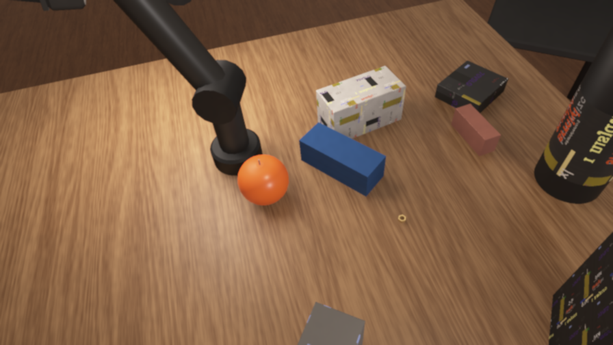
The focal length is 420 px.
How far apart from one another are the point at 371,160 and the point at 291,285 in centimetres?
20.2

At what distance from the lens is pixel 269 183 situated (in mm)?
559

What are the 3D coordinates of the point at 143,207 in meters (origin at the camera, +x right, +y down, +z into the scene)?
(-0.241, 0.051, 0.617)

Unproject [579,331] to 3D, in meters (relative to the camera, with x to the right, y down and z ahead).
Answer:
(0.255, 0.149, 0.391)

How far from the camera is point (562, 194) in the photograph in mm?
569

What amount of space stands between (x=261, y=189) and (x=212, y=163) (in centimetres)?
14.1

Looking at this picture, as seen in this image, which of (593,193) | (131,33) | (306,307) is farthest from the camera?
(131,33)

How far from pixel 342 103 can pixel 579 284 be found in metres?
0.37

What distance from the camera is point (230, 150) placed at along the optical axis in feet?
2.04

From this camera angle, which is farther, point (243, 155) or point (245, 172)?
point (243, 155)

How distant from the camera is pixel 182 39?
491 millimetres

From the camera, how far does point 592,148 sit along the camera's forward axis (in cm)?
49.9

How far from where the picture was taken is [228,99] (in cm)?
52.9

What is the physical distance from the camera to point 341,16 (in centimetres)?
237.5

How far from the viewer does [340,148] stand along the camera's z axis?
1.985 feet

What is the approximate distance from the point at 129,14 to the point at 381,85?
365 millimetres

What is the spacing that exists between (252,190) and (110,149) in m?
0.29

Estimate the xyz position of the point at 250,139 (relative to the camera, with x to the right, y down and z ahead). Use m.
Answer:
(-0.086, -0.051, 0.643)

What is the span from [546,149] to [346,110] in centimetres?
28.1

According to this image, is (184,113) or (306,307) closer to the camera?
(306,307)

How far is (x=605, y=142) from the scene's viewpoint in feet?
1.59

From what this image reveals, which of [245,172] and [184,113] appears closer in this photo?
[245,172]

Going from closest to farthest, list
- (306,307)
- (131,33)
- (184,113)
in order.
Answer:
(306,307) < (184,113) < (131,33)
